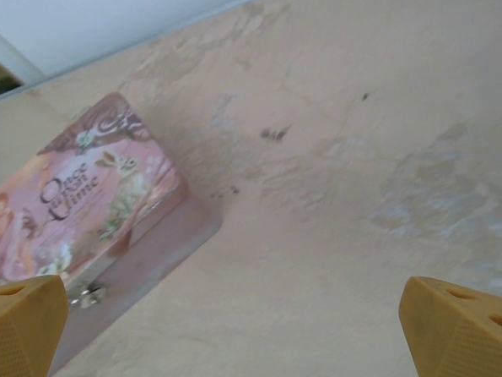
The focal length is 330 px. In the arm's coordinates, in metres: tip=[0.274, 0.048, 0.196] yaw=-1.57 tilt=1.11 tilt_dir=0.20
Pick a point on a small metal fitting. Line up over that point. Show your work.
Small metal fitting: at (89, 294)
Where the gripper would land: (332, 356)
Offset right in the image: about -0.174 m
Offset up in the image: about 0.043 m
Image right, in the arm's axes = (cos(yaw), sin(yaw)) = (cos(-1.57), sin(-1.57)) = (0.001, -1.000)
Image up, in the arm's axes = (-sin(yaw), cos(yaw)) = (1.000, 0.001)
Move = offset right * image right + offset up * image up = -0.174 * (0.001, -1.000) + 0.043 * (1.000, 0.001) = (0.043, 0.174) m
Target = tip + move = (0.274, 0.048) + (0.043, 0.174) = (0.317, 0.222) m
Distance to move = sqrt(0.043^2 + 0.174^2) = 0.179 m
Lined up before the move (within 0.02 m)? 0.179 >= 0.02, so no
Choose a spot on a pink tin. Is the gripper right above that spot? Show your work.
Pink tin: at (72, 199)
Where the gripper would land: (332, 356)
Offset right in the image: about -0.199 m
Offset up in the image: about 0.124 m
Image right, in the arm's axes = (cos(yaw), sin(yaw)) = (cos(-1.57), sin(-1.57)) = (0.001, -1.000)
Image up, in the arm's axes = (-sin(yaw), cos(yaw)) = (1.000, 0.001)
Move = offset right * image right + offset up * image up = -0.199 * (0.001, -1.000) + 0.124 * (1.000, 0.001) = (0.124, 0.199) m
Target = tip + move = (0.274, 0.048) + (0.124, 0.199) = (0.398, 0.247) m
Distance to move = sqrt(0.124^2 + 0.199^2) = 0.234 m
Lined up (within 0.02 m)? 0.234 >= 0.02, so no
